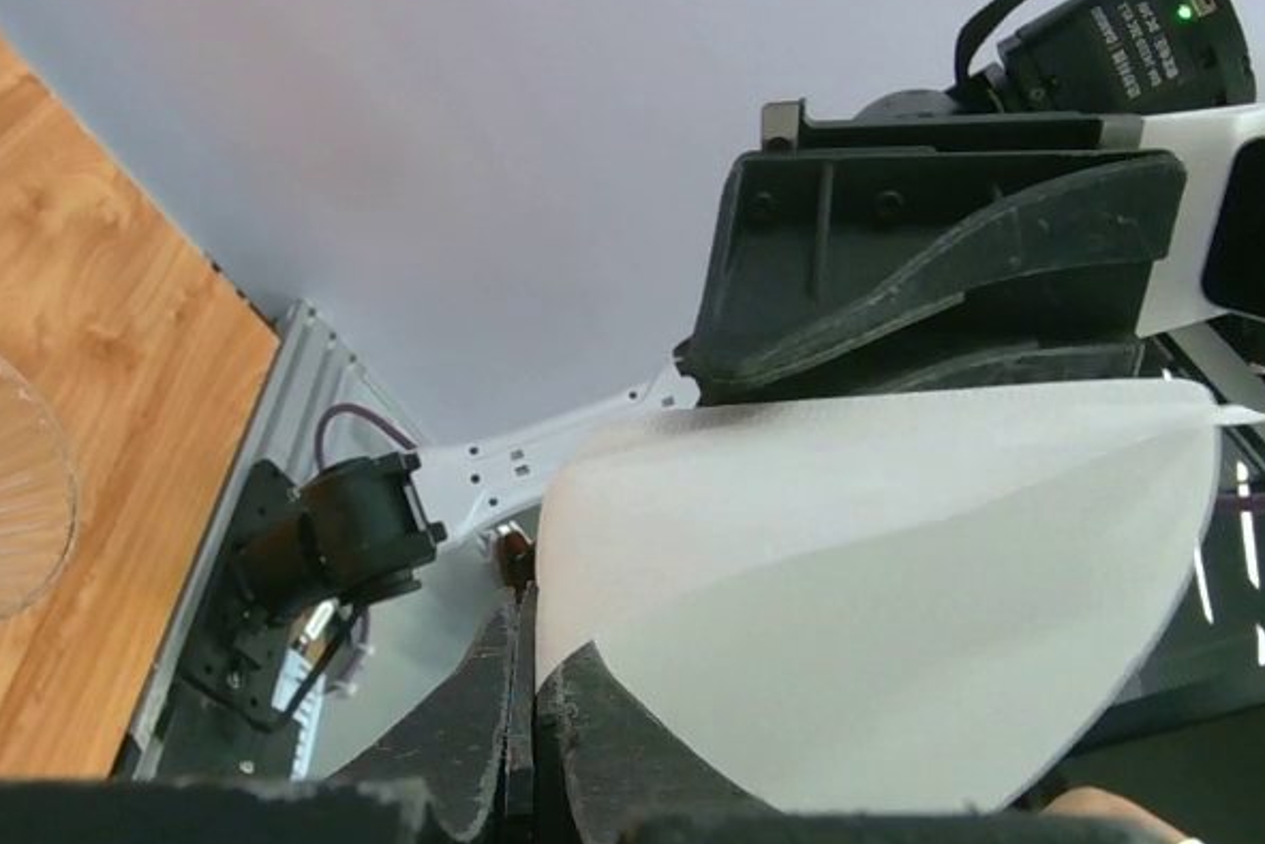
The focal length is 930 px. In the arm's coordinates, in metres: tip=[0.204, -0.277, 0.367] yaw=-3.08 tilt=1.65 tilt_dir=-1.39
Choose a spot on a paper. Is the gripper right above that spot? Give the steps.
Paper: pixel (867, 577)
Where the gripper would land: left of the picture
Gap right in the picture ≈ 0.026 m
Gap up in the picture ≈ 0.001 m
Picture right, in the arm's axes = (cos(yaw), sin(yaw)) = (cos(-3.08), sin(-3.08)) = (-0.998, -0.062)
Picture up, in the arm's axes = (-sin(yaw), cos(yaw)) = (0.062, -0.998)
Move = gap right * picture right + gap up * picture up = 0.026 * (-0.998, -0.062) + 0.001 * (0.062, -0.998) = (-0.026, -0.003) m
Goal = tip + move = (0.204, -0.277) + (-0.026, -0.003) = (0.178, -0.280) m
Distance to move = sqrt((-0.026)^2 + (-0.003)^2) = 0.026 m
Lined up (within 0.02 m)? 0.026 >= 0.02, so no
